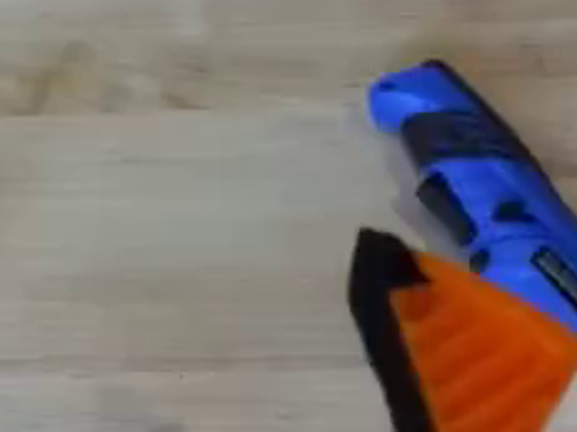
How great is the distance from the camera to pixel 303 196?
1.521ft

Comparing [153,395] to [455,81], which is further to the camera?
[455,81]

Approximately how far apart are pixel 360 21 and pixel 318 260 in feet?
0.472

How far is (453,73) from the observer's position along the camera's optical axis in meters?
0.464

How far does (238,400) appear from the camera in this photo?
41.8cm

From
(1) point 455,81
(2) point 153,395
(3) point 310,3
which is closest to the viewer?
(2) point 153,395

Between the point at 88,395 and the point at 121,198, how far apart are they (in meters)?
0.102

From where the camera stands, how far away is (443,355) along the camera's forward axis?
14.9cm

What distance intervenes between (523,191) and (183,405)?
179 mm

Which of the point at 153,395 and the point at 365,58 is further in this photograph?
the point at 365,58

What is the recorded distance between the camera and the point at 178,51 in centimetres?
49.5

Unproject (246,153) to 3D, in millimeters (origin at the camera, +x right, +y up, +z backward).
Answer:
(-23, 32, -472)

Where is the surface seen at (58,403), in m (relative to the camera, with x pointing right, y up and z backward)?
(-0.106, -0.087, -0.411)

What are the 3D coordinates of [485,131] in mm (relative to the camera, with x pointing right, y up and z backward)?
(89, 39, -444)

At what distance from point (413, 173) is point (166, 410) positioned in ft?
0.561

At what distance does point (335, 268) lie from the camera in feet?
1.473

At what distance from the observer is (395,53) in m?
0.503

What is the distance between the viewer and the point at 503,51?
507 mm

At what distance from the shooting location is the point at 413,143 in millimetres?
454

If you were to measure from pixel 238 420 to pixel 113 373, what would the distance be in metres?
0.061

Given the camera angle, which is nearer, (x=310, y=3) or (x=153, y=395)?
(x=153, y=395)

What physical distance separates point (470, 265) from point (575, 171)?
0.283 feet

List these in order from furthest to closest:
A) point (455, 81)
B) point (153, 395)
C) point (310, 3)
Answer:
point (310, 3) > point (455, 81) > point (153, 395)
